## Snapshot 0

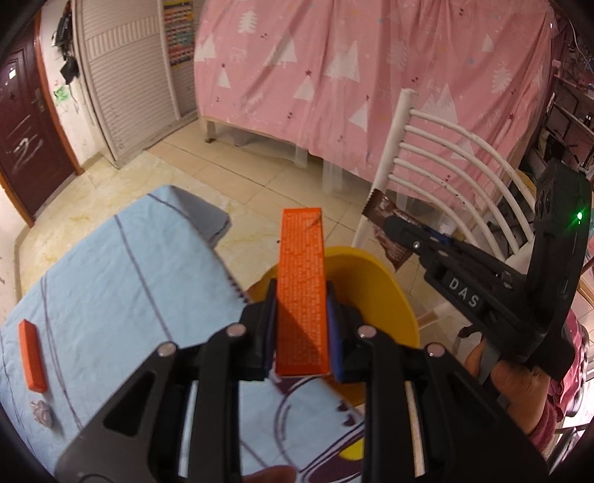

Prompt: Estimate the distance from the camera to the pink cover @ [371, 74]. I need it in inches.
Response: 32.6 inches

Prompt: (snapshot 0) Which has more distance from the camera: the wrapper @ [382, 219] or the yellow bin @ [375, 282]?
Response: the yellow bin

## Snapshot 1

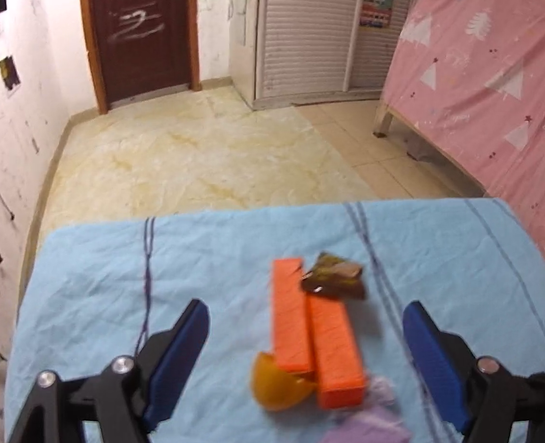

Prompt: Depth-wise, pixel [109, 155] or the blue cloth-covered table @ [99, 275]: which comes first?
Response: the blue cloth-covered table @ [99, 275]

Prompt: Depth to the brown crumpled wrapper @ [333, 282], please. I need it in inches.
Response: 7.9 inches

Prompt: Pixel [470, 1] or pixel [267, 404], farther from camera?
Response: pixel [470, 1]

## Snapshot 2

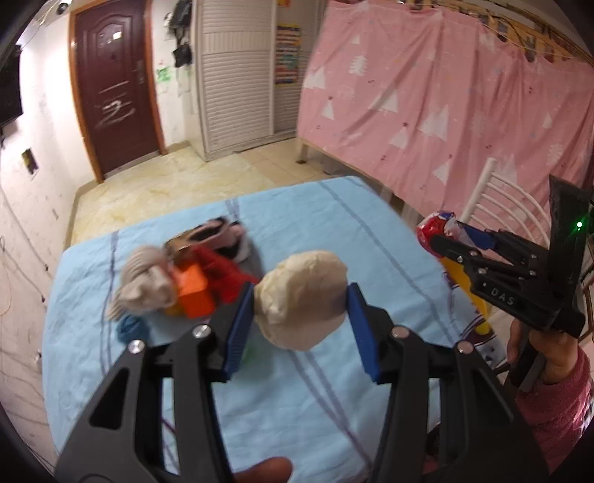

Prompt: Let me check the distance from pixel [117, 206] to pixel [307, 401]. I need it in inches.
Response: 81.2 inches

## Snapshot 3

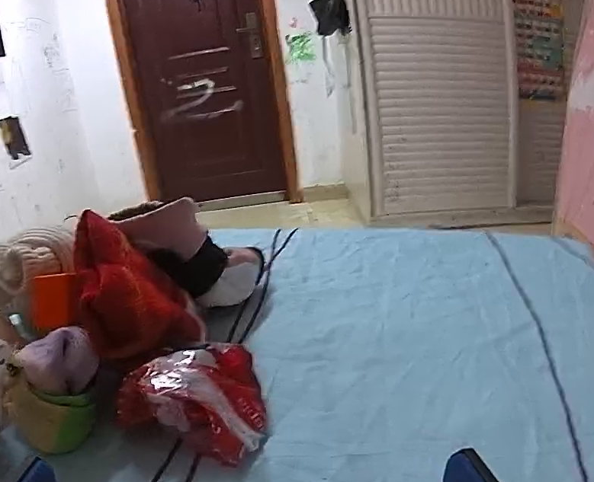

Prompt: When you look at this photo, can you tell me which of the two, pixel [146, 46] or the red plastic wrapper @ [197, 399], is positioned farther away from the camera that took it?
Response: pixel [146, 46]

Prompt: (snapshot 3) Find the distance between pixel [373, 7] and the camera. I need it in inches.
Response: 73.0 inches

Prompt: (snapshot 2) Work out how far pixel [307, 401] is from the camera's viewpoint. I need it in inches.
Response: 6.3 inches

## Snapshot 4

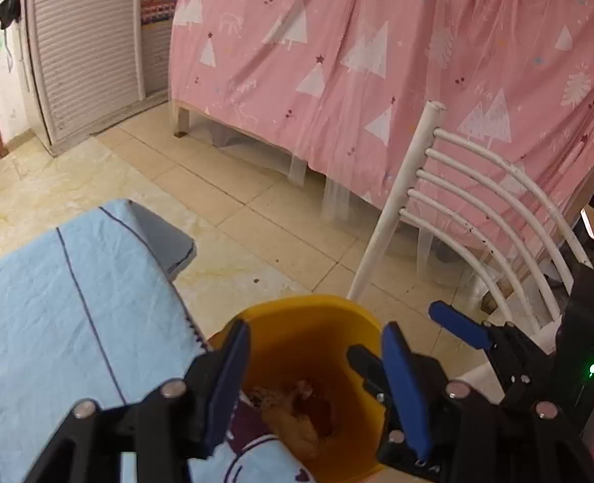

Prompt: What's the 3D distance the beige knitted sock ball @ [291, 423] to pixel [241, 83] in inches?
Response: 53.7 inches

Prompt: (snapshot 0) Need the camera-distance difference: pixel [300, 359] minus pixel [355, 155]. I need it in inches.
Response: -39.3 inches

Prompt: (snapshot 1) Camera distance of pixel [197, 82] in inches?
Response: 89.4 inches

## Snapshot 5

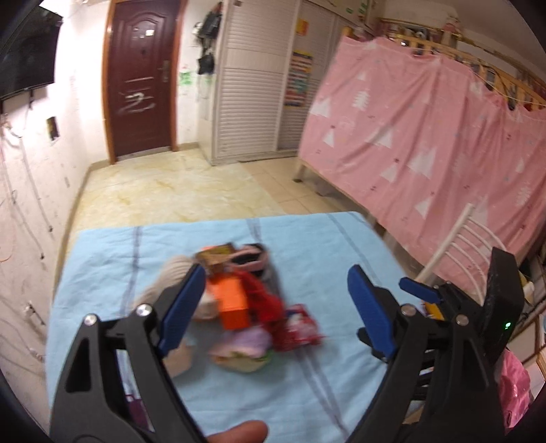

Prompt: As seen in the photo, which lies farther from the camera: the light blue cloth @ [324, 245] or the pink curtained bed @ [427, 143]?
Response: the pink curtained bed

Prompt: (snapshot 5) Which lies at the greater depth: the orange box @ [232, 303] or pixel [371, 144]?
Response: pixel [371, 144]

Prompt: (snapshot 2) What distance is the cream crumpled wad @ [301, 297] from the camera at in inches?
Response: 4.1 inches

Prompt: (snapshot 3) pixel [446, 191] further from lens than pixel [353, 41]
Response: yes

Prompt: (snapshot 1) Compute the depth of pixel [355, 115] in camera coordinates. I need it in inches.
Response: 81.7 inches

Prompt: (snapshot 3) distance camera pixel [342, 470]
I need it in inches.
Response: 6.3 inches

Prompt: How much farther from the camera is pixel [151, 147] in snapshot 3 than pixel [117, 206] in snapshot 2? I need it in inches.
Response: 45.5 inches

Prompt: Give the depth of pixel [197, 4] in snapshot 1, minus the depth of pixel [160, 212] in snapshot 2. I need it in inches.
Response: 13.3 inches

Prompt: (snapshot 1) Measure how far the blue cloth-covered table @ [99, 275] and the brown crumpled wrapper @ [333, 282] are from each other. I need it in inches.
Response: 8.0 inches

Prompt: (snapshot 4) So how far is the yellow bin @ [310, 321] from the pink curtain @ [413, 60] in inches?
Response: 38.1 inches

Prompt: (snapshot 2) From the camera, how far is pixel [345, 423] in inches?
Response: 5.6 inches

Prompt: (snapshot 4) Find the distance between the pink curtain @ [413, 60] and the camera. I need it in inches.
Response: 35.8 inches

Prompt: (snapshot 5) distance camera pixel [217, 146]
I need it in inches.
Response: 79.9 inches

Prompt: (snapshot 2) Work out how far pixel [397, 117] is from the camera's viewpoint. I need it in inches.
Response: 47.3 inches

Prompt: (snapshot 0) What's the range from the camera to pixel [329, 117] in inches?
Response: 41.6 inches

